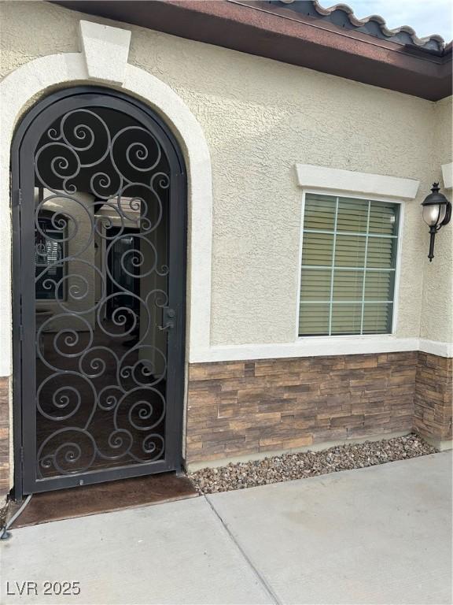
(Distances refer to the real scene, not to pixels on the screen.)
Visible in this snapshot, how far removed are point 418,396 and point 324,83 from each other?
3.75 m

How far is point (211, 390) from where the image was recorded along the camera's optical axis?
389cm

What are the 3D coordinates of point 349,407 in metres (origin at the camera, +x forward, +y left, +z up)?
(4.56, -1.42, -1.21)

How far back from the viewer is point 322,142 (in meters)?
4.09

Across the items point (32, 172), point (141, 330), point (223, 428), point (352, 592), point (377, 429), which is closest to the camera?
point (352, 592)

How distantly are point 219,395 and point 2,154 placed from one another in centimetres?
279

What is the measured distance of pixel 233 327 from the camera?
12.9 ft

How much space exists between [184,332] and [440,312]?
299cm

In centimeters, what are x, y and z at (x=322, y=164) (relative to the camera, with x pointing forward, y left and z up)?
(409, -99, 143)

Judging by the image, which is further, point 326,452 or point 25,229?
point 326,452

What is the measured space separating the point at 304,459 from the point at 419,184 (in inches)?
133

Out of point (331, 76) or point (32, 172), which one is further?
point (331, 76)

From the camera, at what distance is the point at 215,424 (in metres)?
3.94

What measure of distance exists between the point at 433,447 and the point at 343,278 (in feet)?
7.50

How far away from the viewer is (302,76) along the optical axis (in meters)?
3.96

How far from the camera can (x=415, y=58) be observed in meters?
3.97

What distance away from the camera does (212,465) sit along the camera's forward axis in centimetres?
399

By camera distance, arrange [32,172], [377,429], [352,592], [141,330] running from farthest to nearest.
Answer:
[141,330], [377,429], [32,172], [352,592]

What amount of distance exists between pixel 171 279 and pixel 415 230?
9.74ft

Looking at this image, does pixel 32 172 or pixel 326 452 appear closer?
pixel 32 172

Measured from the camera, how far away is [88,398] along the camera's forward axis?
18.8 feet

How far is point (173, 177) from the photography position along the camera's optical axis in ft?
12.0

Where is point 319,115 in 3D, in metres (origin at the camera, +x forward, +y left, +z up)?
(4.05, -0.95, 1.91)
